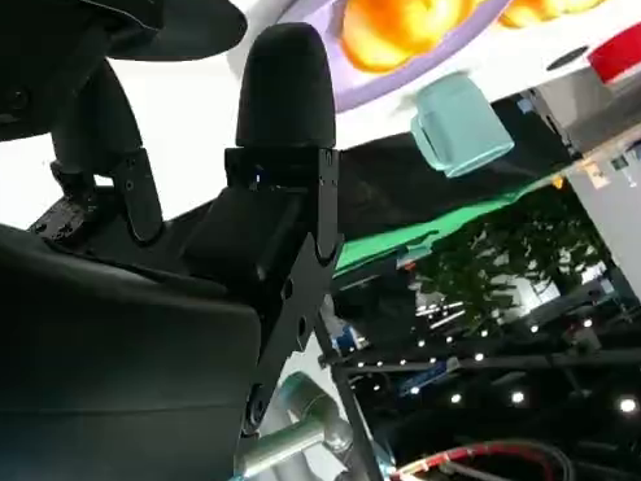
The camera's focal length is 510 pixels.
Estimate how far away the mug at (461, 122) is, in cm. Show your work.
Actual span ≈ 8.6 cm
Edge pixels: (419, 149), (489, 105)
Apparent span = √((489 − 419)² + (149 − 105)²) = 83 px
Depth = focal length × actual span / apparent span = 510 × 8.6 / 83 = 52.8 cm
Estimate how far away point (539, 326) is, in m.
3.931
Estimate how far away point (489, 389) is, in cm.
409.1
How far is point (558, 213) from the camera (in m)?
3.484
